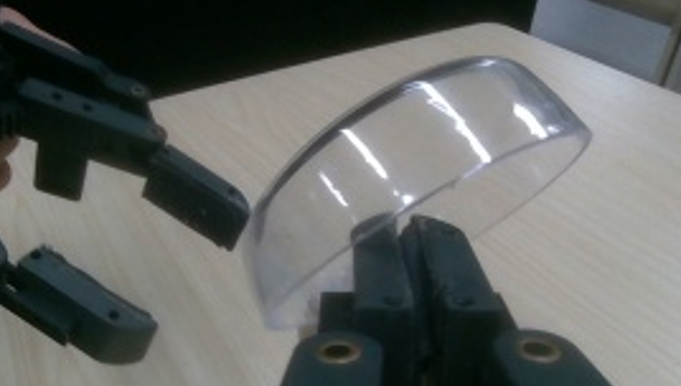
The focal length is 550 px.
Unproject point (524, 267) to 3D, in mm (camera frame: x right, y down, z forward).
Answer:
(105, 43, 312)

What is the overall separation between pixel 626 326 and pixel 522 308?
0.053 meters

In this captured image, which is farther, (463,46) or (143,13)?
(143,13)

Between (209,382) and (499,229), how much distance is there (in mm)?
193

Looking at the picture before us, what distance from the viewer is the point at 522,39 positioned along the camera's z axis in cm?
60.3

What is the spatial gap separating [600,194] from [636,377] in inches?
6.00

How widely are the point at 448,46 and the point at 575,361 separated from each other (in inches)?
21.76

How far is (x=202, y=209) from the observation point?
0.668 feet

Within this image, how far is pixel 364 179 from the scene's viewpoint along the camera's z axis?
0.099 m

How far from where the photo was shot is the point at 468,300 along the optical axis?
0.076 m

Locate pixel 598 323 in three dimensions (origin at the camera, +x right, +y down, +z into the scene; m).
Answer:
(0.133, 0.067, 0.278)

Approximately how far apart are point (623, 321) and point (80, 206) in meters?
0.331

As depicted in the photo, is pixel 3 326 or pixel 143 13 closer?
pixel 3 326

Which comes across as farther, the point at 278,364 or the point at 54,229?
the point at 54,229

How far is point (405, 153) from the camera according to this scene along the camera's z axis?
0.322 ft

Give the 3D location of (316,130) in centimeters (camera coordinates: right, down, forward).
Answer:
(-1.9, -4.9, 44.0)

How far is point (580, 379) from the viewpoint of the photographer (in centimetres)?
6.1

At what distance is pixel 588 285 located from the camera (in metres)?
0.300

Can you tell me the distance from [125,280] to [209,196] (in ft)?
0.449

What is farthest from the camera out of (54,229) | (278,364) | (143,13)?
(143,13)

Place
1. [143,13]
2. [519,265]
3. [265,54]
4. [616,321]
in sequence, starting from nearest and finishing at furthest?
1. [616,321]
2. [519,265]
3. [143,13]
4. [265,54]

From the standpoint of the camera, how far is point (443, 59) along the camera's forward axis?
1.818ft

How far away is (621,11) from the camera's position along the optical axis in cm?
168.3
